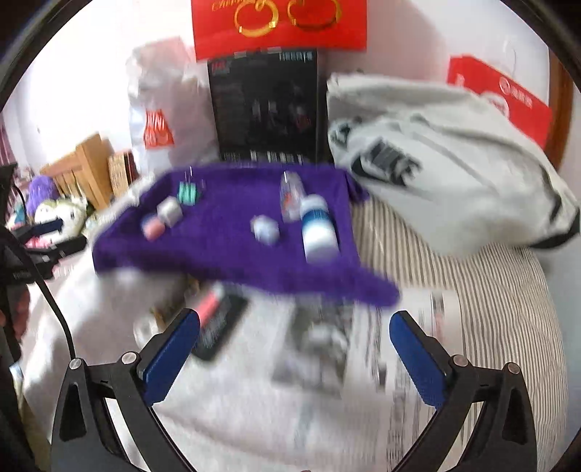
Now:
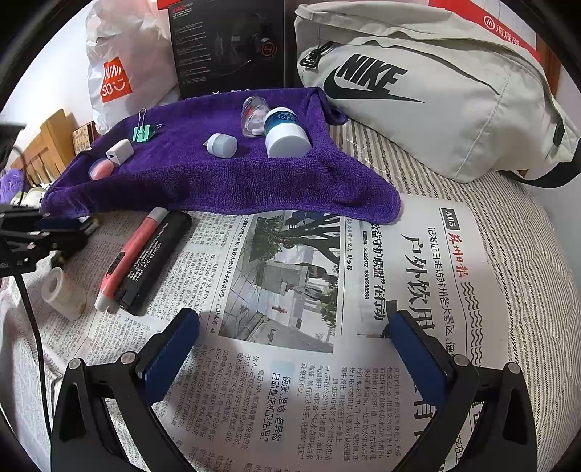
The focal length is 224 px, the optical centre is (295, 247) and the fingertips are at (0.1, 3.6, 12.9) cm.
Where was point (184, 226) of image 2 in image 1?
[240, 305]
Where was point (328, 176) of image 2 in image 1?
[349, 279]
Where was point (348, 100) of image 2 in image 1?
[370, 182]
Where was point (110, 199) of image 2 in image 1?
[164, 261]
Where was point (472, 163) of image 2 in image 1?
[470, 246]
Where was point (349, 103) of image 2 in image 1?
[371, 184]
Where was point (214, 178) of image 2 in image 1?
[262, 267]
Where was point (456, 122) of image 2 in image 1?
[460, 214]
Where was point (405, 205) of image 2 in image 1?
[403, 296]
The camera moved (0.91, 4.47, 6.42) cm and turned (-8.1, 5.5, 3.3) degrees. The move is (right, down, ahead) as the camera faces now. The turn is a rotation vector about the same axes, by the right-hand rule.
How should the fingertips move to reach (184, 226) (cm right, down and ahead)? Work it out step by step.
In image 1: (240, 305)
Lens distortion: too large to triangulate
Depth ≈ 14.1 cm
Right of the camera ≈ -7.7 cm
Down from the camera ≈ -1.4 cm
From the fingertips = (right, down, depth) − fingertips = (-7.7, -1.4, 14.1) − (0.1, 3.6, 12.9) = (-7.8, -5.0, 1.2) cm
Between the fingers? no
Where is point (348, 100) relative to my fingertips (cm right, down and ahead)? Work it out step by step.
In image 1: (370, 182)
Lens distortion: too large to triangulate
Depth ≈ 23.4 cm
Right of the camera ≈ 6.7 cm
Down from the camera ≈ -18.6 cm
From the fingertips = (right, down, depth) − fingertips = (6.7, -18.6, 23.4) − (0.1, 3.6, 12.9) = (6.6, -22.2, 10.5) cm
Between the fingers? no
